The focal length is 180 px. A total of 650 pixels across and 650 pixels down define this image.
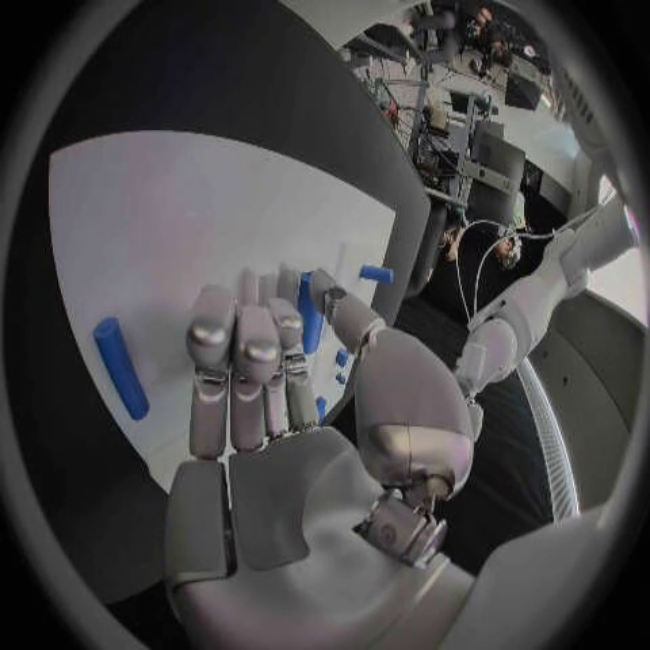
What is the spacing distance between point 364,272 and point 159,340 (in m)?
0.245

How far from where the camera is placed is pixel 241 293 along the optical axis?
13.1cm

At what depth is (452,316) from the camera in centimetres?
253.3

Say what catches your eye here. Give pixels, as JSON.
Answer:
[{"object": "short blue peg", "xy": [314, 313]}]

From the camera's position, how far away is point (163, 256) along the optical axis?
0.077m

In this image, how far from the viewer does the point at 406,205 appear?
1.113 feet

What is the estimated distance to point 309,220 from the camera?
0.155 metres

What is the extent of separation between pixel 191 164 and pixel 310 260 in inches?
4.89

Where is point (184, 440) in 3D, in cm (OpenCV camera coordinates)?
(-12.8, 8.8, 12.9)

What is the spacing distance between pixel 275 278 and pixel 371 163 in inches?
6.74

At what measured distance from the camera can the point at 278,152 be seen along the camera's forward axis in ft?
0.349

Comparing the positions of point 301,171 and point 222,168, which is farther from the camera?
point 301,171

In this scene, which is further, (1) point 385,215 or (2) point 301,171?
(1) point 385,215

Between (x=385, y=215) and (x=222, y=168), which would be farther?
(x=385, y=215)

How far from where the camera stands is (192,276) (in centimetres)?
9.7

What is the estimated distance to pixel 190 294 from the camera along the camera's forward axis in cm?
9.9

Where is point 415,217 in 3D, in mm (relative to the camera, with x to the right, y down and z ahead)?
(250, -228, 420)

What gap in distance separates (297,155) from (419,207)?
1.455 ft
